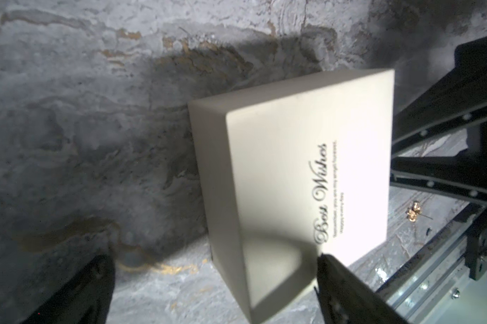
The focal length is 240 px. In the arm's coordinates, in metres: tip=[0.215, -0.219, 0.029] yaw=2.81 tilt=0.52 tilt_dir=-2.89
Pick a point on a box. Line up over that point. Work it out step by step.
Box: at (294, 140)
Where the gripper would land: (197, 240)
Offset right in the picture ~ 0.023 m
Offset up in the picture ~ 0.051 m
Picture right, in the arm's axes = (cos(yaw), sin(yaw)) = (cos(2.81), sin(2.81)) = (-0.946, 0.326)
Picture up, in the arm's axes = (-sin(yaw), cos(yaw)) = (-0.326, -0.946)
Move = offset right * picture right + offset up * picture up = 0.023 * (-0.946, 0.326) + 0.051 * (-0.326, -0.946) = (-0.038, -0.041) m
Goal = tip + move = (0.215, -0.219) + (-0.038, -0.041) = (0.177, -0.260) m
Distance to move = sqrt((-0.038)**2 + (-0.041)**2) = 0.056 m
Lined up to begin with (within 0.02 m)? 0.056 >= 0.02, so no
